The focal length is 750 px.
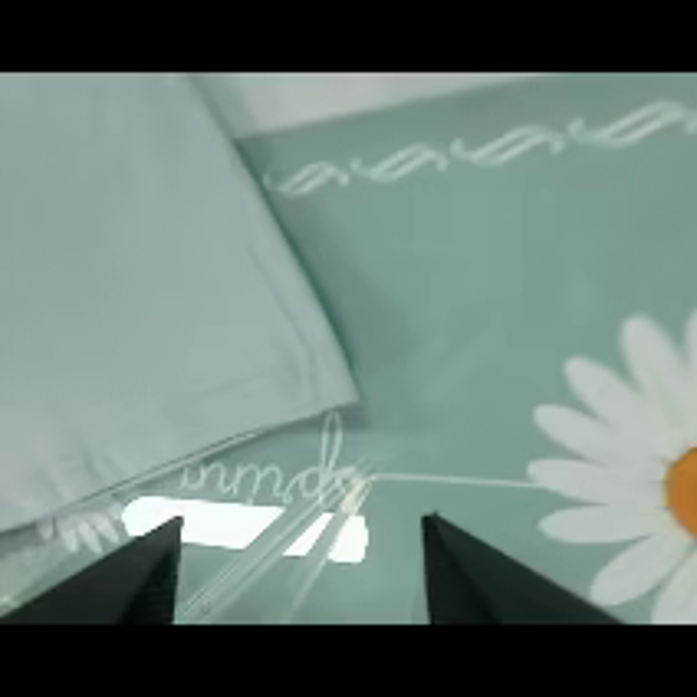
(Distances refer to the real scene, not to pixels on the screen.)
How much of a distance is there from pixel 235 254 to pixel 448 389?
0.10m

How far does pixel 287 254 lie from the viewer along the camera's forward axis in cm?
27.5

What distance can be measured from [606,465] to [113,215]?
210 mm

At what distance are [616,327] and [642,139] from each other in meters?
0.05

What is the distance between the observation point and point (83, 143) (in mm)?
303

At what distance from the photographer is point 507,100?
229 mm

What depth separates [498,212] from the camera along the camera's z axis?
23.8 centimetres

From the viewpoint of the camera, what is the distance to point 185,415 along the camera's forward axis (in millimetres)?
320

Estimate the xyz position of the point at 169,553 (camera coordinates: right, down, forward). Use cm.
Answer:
(-4.2, 4.8, 17.2)

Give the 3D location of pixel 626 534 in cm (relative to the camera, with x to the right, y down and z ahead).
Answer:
(8.8, 5.9, 24.3)

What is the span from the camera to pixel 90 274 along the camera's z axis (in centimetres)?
32.2

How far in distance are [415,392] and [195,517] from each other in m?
0.13

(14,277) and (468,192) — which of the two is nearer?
(468,192)

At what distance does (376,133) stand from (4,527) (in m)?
0.30

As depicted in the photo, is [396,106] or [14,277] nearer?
[396,106]

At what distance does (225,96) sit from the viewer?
269 mm

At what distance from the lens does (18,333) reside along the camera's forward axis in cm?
34.9

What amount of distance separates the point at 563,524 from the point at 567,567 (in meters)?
0.02

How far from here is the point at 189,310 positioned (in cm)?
30.2

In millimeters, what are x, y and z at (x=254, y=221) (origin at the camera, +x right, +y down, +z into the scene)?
(-34, -46, 277)
